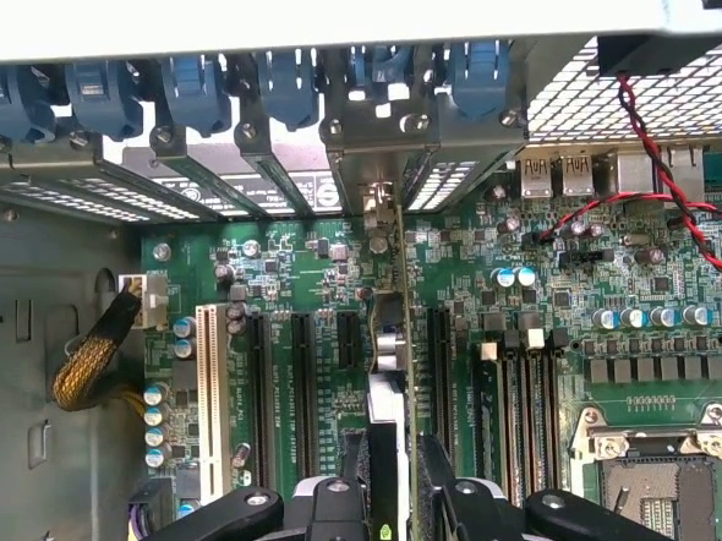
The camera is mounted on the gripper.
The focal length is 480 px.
The distance of the gpu at (387, 335) from pixel (313, 99) is about 0.083 meters.
The scene depth at pixel (331, 457) is 0.219 meters.
The distance between the lens and the gpu at (387, 335) is 0.160 meters.
